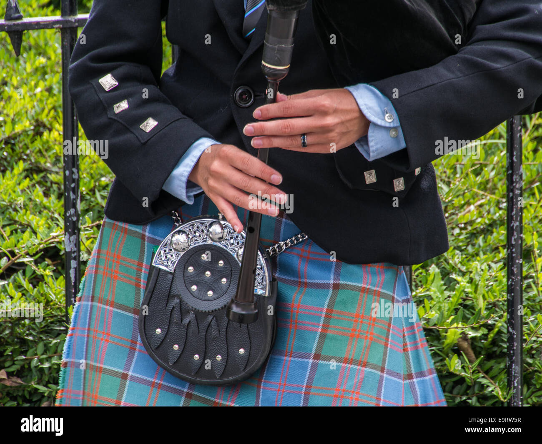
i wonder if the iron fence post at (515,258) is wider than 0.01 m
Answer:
yes
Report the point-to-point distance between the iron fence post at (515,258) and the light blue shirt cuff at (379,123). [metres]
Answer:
0.54
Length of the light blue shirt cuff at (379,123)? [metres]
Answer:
0.10
